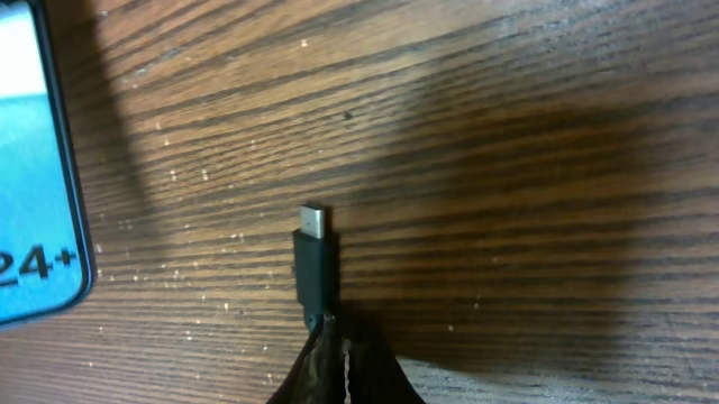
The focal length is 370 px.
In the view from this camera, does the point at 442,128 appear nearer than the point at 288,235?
Yes

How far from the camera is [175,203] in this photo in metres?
0.116

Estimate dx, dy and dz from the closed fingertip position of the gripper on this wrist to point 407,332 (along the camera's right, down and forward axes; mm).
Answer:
(14, 0, 1)

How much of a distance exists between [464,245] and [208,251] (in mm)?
79

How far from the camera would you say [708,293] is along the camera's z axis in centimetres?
7.0

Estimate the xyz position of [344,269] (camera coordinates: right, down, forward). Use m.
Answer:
(-0.003, 0.019, 0.099)

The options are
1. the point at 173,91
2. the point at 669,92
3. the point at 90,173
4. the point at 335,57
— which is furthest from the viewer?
the point at 90,173

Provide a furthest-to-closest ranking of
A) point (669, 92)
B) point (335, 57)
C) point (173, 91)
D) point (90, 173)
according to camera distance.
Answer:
1. point (90, 173)
2. point (173, 91)
3. point (335, 57)
4. point (669, 92)

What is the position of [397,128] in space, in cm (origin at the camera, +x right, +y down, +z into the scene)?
(0.9, -1.7, 8.5)

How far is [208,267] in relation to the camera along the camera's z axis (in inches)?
4.62

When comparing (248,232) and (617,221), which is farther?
(248,232)

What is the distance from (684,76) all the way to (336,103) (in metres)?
0.068

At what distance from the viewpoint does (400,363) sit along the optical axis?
0.099 meters

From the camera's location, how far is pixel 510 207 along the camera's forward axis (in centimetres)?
7.9

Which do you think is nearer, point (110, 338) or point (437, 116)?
point (437, 116)

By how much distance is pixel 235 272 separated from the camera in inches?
4.46

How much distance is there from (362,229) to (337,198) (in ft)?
0.034

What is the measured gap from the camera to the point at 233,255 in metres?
0.112

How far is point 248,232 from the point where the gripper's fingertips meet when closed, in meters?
0.042

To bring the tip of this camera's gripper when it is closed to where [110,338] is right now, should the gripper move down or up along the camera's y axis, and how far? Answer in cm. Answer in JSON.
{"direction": "down", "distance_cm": 2.2}

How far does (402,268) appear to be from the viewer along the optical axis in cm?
9.2

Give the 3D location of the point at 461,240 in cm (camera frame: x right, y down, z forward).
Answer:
(2.5, 0.9, 8.5)

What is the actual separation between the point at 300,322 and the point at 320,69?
0.072 metres

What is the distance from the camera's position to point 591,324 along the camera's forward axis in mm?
79

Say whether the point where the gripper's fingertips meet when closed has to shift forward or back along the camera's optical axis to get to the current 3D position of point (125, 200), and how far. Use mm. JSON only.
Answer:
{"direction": "forward", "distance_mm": 30}

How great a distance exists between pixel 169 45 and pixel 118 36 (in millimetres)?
20

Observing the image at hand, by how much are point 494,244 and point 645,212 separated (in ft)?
0.094
